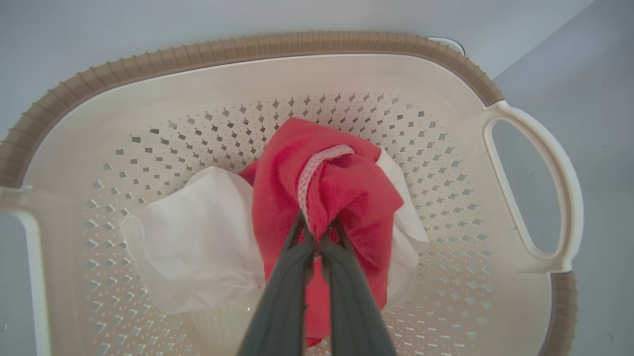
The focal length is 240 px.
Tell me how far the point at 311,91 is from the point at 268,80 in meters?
0.038

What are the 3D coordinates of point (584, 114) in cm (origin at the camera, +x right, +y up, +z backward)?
(55.9, 16.1, -47.6)

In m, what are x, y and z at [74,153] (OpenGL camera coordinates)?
(-0.186, 0.029, -0.176)

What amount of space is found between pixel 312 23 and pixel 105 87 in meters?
0.145

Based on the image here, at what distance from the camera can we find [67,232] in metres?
0.179

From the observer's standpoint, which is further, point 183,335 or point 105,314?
point 183,335

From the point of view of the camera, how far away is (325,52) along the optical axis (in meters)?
0.177

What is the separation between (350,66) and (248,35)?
0.253 feet

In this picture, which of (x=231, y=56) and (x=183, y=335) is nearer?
(x=231, y=56)

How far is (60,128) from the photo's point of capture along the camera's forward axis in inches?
6.21

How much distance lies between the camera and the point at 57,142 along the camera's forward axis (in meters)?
0.162

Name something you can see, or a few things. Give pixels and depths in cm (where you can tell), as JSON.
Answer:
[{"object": "basket", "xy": [248, 46], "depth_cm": 16.2}, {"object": "clothes", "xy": [342, 192]}]

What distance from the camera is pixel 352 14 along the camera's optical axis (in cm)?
16.5

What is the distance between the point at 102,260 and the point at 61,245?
41mm

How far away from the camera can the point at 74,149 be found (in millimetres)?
174

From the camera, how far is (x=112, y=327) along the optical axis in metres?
0.192

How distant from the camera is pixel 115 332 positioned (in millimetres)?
192

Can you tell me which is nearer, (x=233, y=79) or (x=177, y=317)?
(x=233, y=79)
